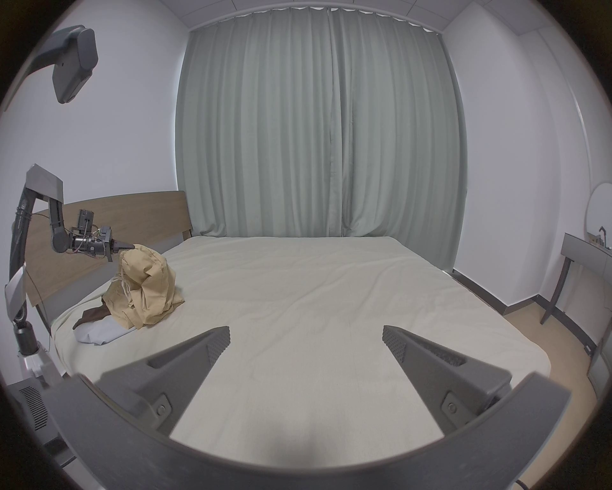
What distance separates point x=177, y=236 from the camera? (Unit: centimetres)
131.9 centimetres

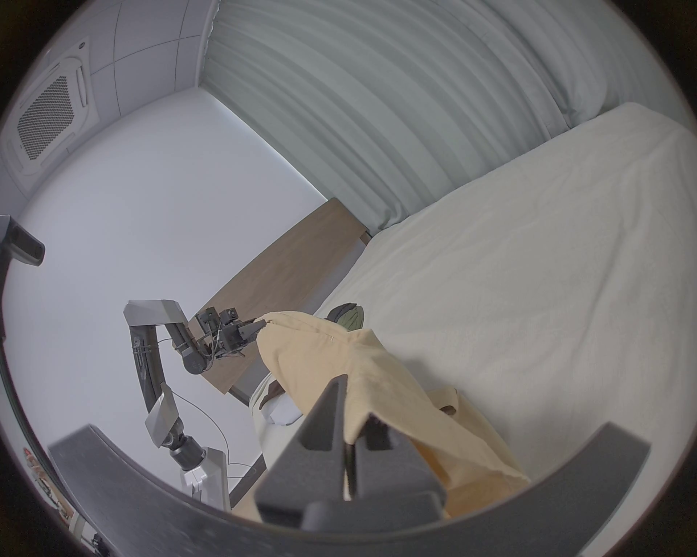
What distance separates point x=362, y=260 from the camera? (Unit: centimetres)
121.6 centimetres

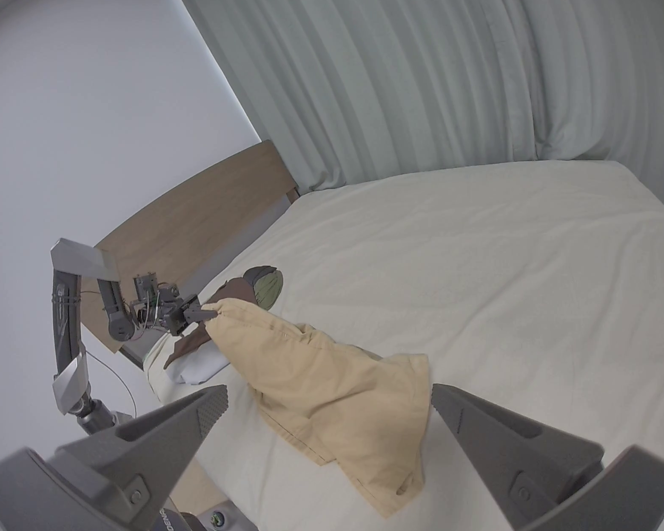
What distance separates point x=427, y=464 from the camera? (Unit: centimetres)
22.0 centimetres

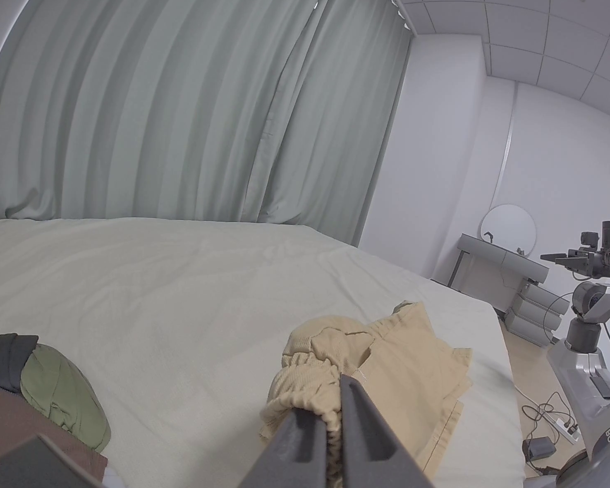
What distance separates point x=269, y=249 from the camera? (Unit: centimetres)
88.9 centimetres

